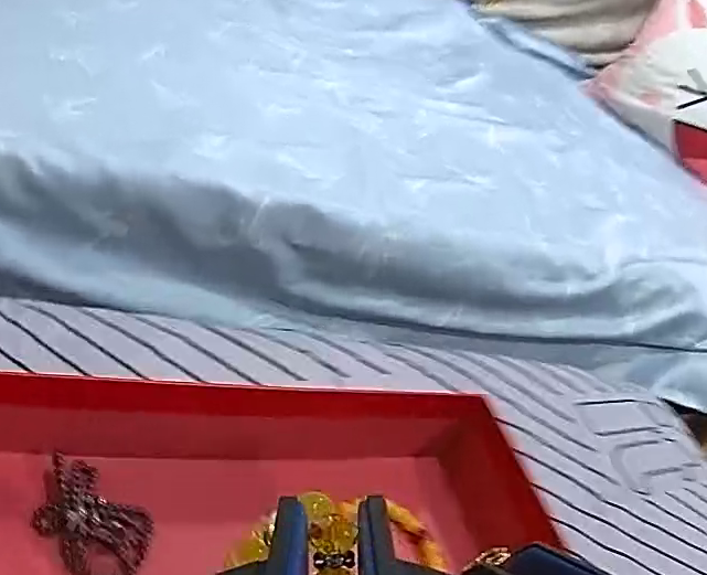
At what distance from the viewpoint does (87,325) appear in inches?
12.95

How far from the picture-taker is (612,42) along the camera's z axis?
117.8 centimetres

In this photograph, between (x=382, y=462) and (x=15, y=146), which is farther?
(x=15, y=146)

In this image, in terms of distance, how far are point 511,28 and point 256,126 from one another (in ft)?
2.753

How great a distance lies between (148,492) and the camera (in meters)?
0.264

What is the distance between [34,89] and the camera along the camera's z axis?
0.421m

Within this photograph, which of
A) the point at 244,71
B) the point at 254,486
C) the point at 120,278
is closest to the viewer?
the point at 254,486

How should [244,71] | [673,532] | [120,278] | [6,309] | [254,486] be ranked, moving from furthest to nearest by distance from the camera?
1. [244,71]
2. [120,278]
3. [673,532]
4. [6,309]
5. [254,486]

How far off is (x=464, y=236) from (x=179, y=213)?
20.7 centimetres

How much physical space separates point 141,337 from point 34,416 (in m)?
0.101

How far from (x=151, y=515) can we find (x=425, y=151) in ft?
1.366

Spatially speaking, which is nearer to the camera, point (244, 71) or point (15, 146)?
point (15, 146)

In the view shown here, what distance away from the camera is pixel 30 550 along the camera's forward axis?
0.223 m

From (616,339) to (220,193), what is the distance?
37.0cm

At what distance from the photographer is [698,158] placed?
3.426ft

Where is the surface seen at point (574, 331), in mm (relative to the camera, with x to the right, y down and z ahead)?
(188, 36, 555)

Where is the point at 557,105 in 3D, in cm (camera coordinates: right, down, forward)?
(30.7, -27.7, 96.7)

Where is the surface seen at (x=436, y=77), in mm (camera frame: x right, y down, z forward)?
(101, -256, 796)

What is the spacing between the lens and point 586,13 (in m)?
1.175

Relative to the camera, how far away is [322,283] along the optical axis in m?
0.463

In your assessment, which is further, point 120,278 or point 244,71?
point 244,71

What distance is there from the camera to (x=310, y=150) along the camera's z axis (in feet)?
1.636

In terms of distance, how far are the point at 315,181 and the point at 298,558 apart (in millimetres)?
387
